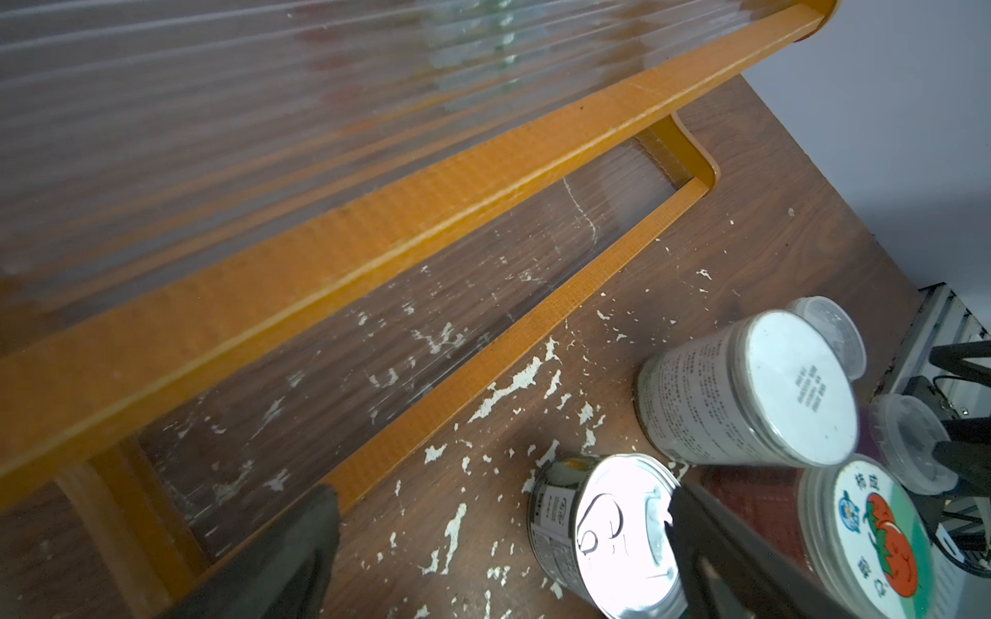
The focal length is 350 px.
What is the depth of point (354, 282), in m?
0.080
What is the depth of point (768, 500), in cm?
22.3
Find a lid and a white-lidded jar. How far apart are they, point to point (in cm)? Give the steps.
Lid: pixel (789, 377), depth ≈ 19.8 cm
White-lidded jar: pixel (745, 396), depth ≈ 19.3 cm
Offset across the image ≈ 3.1 cm
Depth offset = 19.8 - 19.3 = 0.5 cm
Distance = √(offset across the image² + depth offset²) = √(3.1² + 0.5²) = 3.1 cm
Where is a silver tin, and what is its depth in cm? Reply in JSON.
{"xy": [596, 514], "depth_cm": 17.6}
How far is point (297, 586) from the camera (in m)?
0.081
